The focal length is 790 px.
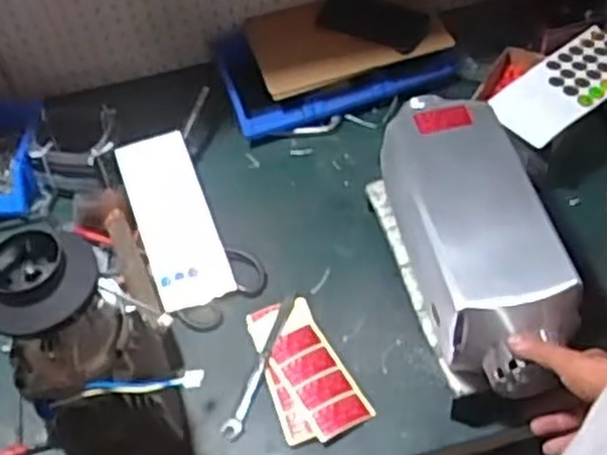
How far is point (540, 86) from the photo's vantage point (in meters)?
1.09

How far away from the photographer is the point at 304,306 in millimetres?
1012

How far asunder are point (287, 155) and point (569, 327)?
1.801 ft

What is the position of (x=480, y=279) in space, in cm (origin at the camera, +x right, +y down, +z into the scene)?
(18.5, 5.4, 81.7)

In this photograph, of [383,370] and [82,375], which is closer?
[82,375]

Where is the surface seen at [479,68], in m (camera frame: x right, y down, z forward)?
(0.283, -0.255, 1.259)

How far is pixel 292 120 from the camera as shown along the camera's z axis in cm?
120.8

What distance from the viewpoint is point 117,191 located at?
111.6 centimetres

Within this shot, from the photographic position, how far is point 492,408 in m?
0.90

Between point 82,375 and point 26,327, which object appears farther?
point 82,375

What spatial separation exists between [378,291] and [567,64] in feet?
1.39

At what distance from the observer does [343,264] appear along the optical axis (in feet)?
3.48

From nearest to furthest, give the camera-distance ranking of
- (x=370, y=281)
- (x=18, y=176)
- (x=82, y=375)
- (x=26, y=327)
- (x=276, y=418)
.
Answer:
(x=26, y=327), (x=82, y=375), (x=276, y=418), (x=370, y=281), (x=18, y=176)

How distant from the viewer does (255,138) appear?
1.22 meters

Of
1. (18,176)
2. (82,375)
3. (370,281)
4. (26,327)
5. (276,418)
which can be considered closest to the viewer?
(26,327)

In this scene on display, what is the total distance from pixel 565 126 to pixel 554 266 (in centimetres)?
29.2

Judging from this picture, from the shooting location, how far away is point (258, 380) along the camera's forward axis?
95.9 cm

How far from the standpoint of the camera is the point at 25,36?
1.25 m

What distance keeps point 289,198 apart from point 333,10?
1.111ft

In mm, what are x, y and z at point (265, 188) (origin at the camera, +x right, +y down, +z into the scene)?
(-57, -57, 1170)

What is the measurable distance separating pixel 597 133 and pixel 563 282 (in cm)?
37.6

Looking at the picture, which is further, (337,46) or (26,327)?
(337,46)

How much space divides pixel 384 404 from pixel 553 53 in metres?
0.55
